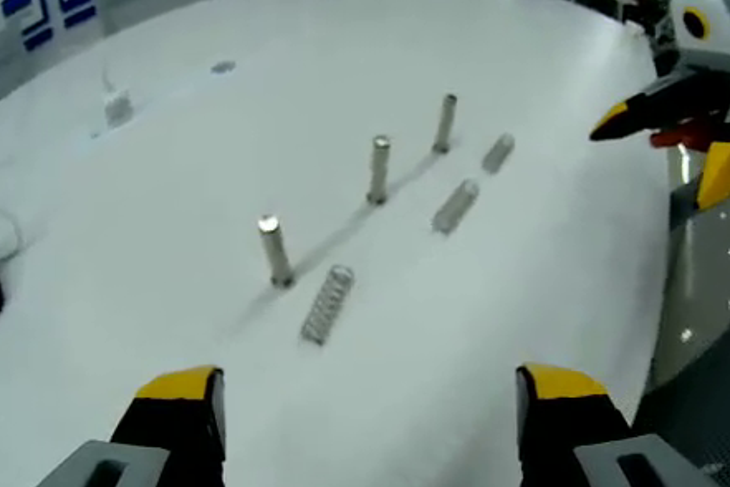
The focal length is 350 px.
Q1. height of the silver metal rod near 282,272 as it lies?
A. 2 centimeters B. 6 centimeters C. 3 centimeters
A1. B

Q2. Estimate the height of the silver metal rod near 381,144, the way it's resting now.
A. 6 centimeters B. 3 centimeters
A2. A

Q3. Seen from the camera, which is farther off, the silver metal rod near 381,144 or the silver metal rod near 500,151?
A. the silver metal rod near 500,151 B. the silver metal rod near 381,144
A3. A

